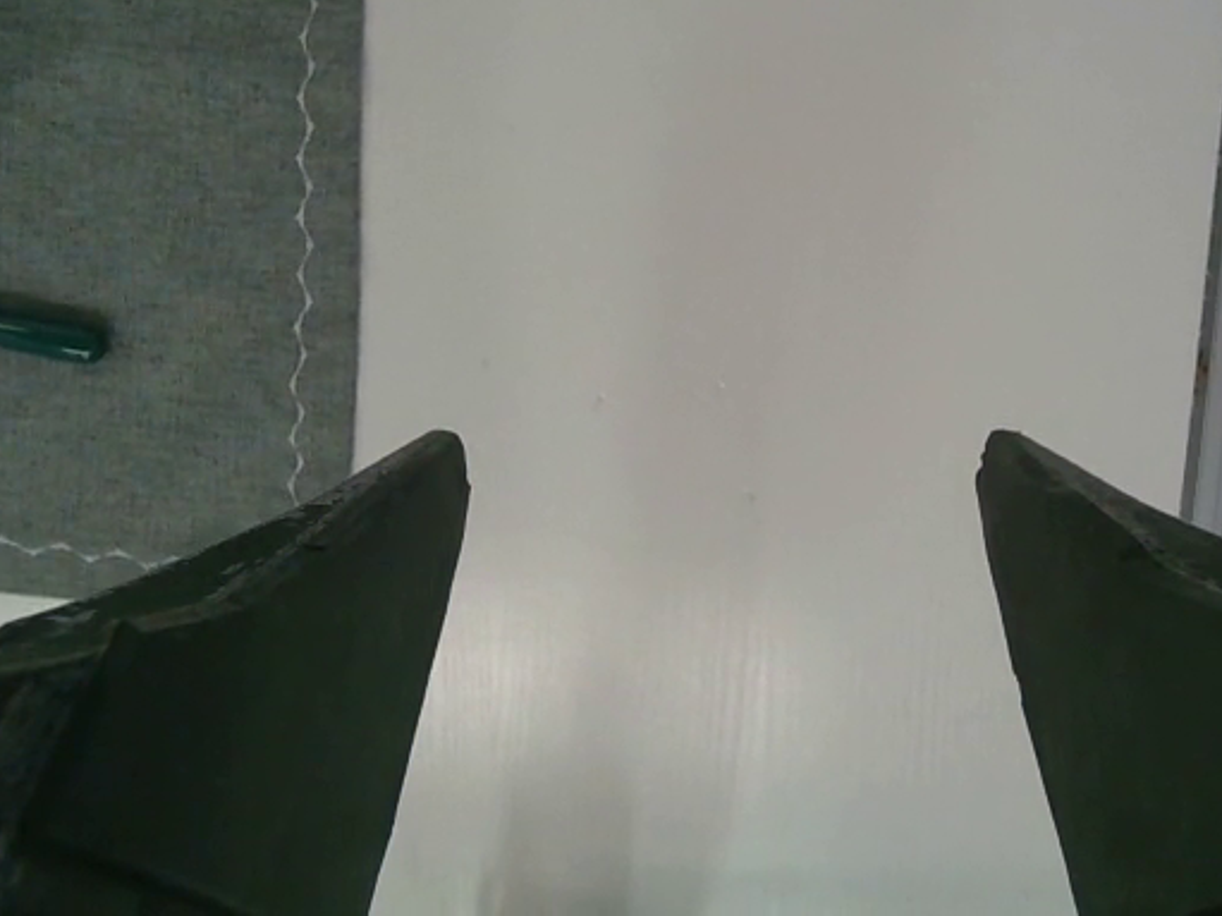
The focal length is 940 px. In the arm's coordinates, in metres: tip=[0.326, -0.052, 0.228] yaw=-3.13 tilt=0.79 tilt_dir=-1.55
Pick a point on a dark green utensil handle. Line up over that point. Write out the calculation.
Dark green utensil handle: pixel (41, 336)
Going straight down, the gripper lands at: (722, 328)
Error right in the image ≈ -0.261 m
Error up in the image ≈ -0.003 m
Image right, in the arm's axes = (cos(yaw), sin(yaw)) = (cos(-3.13), sin(-3.13)) = (-1.000, -0.012)
Image up, in the arm's axes = (-sin(yaw), cos(yaw)) = (0.012, -1.000)
Move = error right * image right + error up * image up = -0.261 * (-1.000, -0.012) + (-0.003) * (0.012, -1.000) = (0.261, 0.006) m
Goal = tip + move = (0.326, -0.052) + (0.261, 0.006) = (0.587, -0.046) m
Distance to move = sqrt(0.261^2 + 0.006^2) = 0.261 m
Lined up before the move (within 0.02 m)? 0.261 >= 0.02, so no
